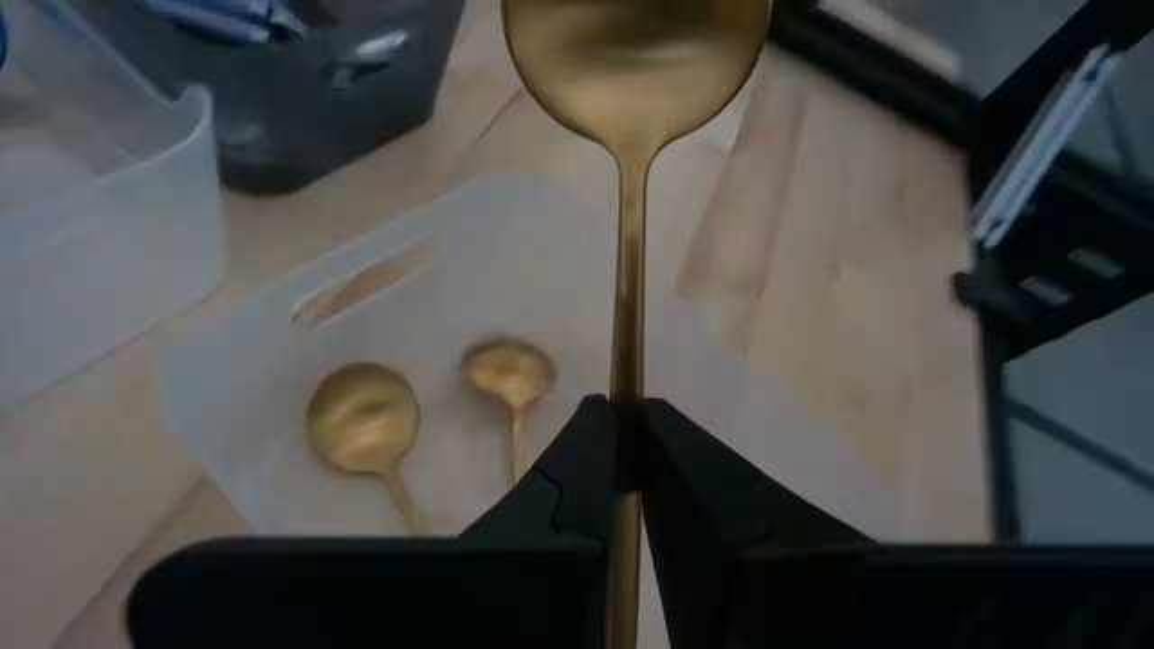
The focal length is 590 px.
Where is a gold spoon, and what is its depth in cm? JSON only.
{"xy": [363, 415], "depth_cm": 20.0}
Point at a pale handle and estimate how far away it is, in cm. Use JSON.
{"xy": [415, 520], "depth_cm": 20.8}
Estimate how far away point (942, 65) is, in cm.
55.6
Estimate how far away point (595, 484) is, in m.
0.071
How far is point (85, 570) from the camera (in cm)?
17.3
